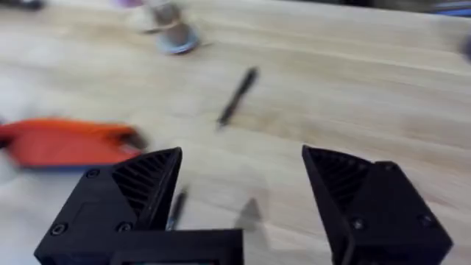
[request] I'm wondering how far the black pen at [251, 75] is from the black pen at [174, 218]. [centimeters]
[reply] 27.7 cm
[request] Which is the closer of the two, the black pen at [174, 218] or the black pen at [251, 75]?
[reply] the black pen at [174, 218]
